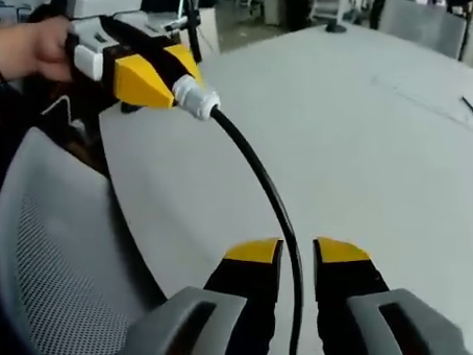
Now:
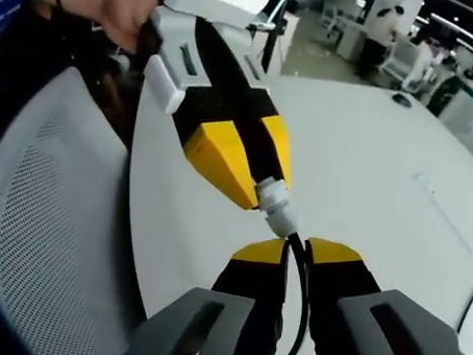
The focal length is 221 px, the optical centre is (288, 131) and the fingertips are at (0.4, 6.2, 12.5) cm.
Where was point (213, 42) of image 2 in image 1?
[115, 25]
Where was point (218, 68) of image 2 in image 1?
[122, 35]
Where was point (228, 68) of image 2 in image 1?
[130, 32]
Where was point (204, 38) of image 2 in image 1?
[108, 24]
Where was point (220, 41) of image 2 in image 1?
[121, 23]
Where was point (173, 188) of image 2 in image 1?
[154, 183]
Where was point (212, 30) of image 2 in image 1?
[113, 20]
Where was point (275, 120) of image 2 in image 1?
[177, 48]
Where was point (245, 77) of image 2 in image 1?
[144, 33]
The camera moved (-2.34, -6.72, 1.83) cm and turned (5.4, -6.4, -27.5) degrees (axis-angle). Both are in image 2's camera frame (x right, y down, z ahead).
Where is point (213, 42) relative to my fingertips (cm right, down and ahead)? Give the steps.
In image 1: (115, 25)
Lens distortion: too large to triangulate
Depth ≈ 13.2 cm
Right of the camera ≈ -5.1 cm
Down from the camera ≈ -6.0 cm
From the fingertips = (right, down, depth) − fingertips = (-5.1, -6.0, 13.2) − (0.4, 6.2, 12.5) = (-5.5, -12.2, 0.7) cm
Between the fingers? no
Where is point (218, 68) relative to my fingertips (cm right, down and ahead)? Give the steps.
In image 1: (122, 35)
Lens distortion: too large to triangulate
Depth ≈ 13.1 cm
Right of the camera ≈ -4.5 cm
Down from the camera ≈ -4.0 cm
From the fingertips = (right, down, depth) − fingertips = (-4.5, -4.0, 13.1) − (0.4, 6.2, 12.5) = (-4.9, -10.2, 0.6) cm
Between the fingers? no
